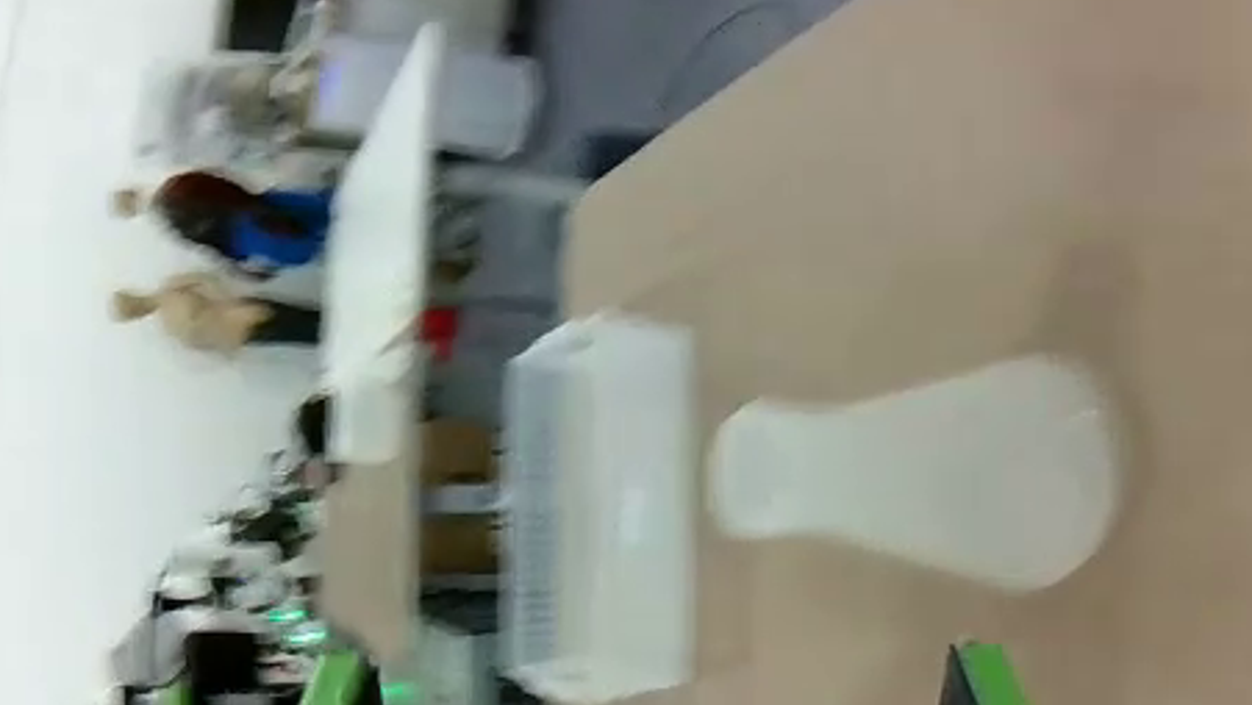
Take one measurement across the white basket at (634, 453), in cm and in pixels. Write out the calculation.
Real size: about 28.2 cm
Opposite edges: (599, 315), (599, 700)
Size in the image = 700 - 315 = 385 px
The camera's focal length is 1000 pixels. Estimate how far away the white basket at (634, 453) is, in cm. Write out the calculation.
Distance = focal length * real size / size in the image = 1000 * 28.2 / 385 = 73.2 cm
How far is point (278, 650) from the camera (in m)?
0.59
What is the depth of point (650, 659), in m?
0.72
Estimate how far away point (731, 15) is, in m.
2.47
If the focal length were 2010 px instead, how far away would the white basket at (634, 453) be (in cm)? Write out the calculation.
Distance = focal length * real size / size in the image = 2010 * 28.2 / 385 = 147.2 cm
